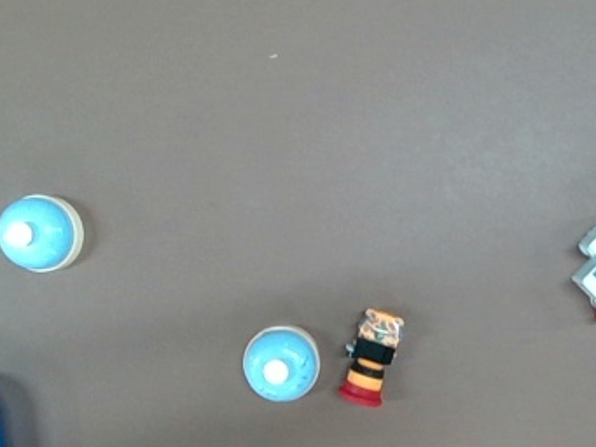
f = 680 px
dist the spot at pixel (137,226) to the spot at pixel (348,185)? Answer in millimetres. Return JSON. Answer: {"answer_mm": 182}
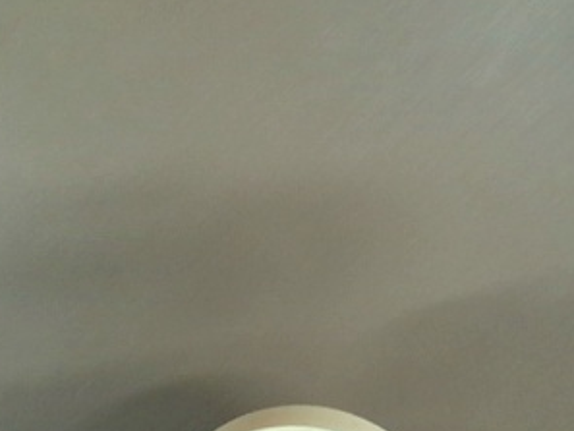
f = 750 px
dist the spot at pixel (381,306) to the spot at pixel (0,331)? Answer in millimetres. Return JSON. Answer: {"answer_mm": 119}
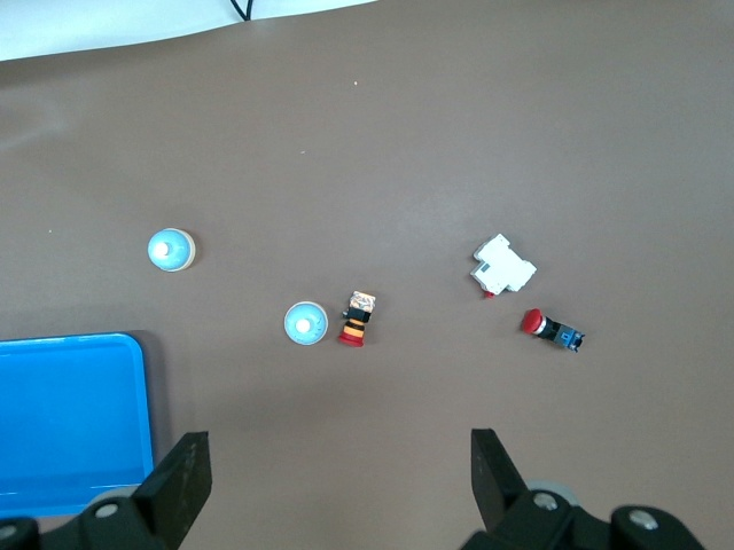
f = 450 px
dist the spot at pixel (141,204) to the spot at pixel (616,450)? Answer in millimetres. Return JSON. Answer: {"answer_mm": 805}
